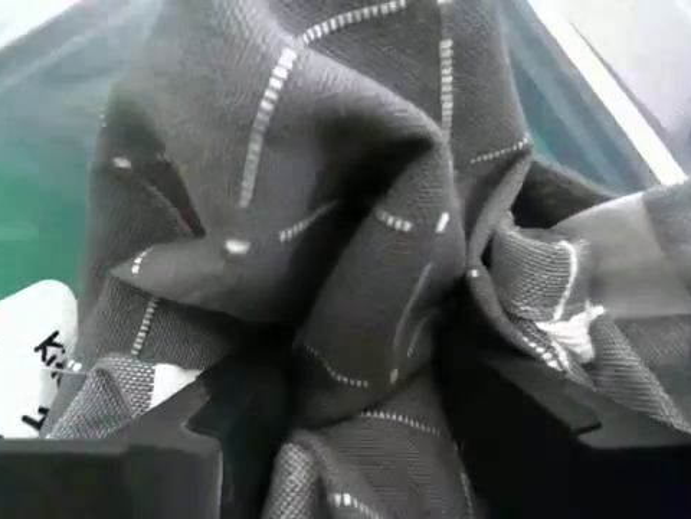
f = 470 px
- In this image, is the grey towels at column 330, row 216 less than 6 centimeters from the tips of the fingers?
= yes
